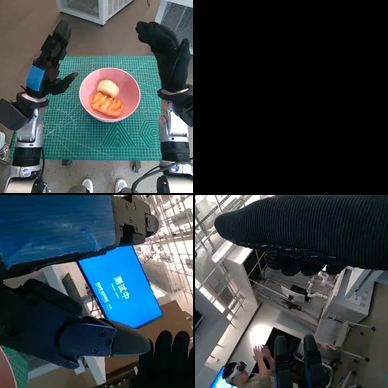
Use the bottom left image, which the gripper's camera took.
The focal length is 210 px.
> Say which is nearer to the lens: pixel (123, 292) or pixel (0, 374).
Pixel (0, 374)
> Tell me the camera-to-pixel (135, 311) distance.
About 1.30 m
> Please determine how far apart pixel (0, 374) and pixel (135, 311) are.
About 1.05 m
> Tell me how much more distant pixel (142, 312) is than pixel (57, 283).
About 0.26 m
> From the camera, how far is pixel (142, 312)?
About 1.30 m
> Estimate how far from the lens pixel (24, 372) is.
About 0.54 m
